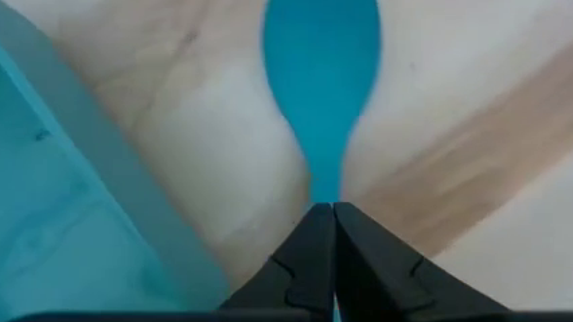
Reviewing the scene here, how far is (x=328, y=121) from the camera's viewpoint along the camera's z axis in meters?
0.136

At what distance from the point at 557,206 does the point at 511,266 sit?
0.077ft

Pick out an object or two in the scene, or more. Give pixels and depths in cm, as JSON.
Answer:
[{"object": "teal spoon", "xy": [322, 49], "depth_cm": 13.4}]

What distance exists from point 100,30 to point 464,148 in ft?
0.404

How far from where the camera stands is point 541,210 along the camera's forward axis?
0.134m

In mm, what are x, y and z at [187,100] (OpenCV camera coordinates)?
(-31, -19, 140)

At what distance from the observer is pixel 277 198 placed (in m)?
0.138

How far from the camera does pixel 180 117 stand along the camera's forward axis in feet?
0.459

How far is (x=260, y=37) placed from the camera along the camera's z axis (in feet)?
0.455

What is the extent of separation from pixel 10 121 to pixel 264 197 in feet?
0.277

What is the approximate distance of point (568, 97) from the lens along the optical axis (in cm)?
13.4

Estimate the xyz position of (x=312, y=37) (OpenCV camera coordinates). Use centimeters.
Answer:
(0.8, -3.9, 13.4)

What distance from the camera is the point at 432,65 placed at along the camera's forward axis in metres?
0.136

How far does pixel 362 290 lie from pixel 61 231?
0.105m

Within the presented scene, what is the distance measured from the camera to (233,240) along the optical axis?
139 millimetres
